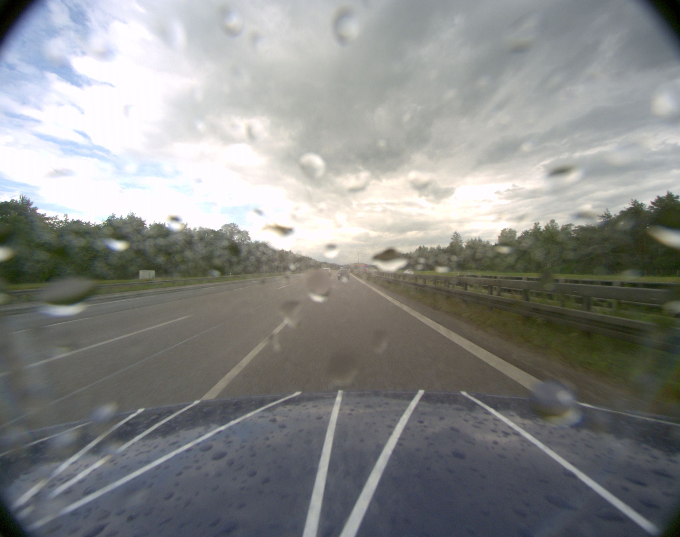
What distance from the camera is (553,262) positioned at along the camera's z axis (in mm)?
69952

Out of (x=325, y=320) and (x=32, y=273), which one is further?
(x=32, y=273)

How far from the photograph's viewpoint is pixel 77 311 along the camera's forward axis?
36.9 ft

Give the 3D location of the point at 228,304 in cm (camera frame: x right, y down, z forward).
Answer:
(-572, 170, 1213)

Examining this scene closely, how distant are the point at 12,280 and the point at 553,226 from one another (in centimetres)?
9385

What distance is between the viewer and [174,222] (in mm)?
60783

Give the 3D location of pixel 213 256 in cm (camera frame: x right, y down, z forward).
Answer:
(-3360, -395, 6296)

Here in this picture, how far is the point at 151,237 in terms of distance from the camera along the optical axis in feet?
146

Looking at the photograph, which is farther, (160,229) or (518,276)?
(518,276)

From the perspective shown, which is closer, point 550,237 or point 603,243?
point 603,243

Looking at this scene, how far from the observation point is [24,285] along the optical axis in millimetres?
22842

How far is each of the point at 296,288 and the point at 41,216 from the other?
136 feet

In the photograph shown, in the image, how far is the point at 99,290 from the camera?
2408cm

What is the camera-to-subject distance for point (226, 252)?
66.5 metres

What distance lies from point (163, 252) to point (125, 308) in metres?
38.3

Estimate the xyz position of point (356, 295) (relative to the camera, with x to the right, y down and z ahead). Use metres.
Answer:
(0.88, 1.45, 14.27)

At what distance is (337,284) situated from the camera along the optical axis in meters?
24.9

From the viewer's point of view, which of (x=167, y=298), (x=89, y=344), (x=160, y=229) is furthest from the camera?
(x=160, y=229)

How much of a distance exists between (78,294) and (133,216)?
103 ft

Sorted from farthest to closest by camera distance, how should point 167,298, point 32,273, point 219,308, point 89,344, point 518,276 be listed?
point 518,276, point 32,273, point 167,298, point 219,308, point 89,344

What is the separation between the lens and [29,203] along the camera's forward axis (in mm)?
36581

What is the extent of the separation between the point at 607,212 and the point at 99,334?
70248 millimetres

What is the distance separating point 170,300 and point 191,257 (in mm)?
47103
